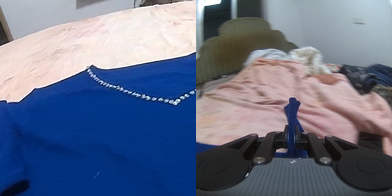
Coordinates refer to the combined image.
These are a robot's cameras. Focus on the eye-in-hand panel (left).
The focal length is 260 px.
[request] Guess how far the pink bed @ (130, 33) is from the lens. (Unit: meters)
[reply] The pink bed @ (130, 33) sits about 0.485 meters away.
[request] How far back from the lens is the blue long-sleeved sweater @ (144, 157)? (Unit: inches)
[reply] Depth: 8.1 inches.
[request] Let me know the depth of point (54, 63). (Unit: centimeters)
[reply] Roughly 45.2 centimeters.
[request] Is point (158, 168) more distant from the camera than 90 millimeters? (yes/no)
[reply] yes
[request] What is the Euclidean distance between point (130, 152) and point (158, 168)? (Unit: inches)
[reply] It comes to 1.2 inches.
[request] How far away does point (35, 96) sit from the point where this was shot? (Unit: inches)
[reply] Close to 13.9 inches.
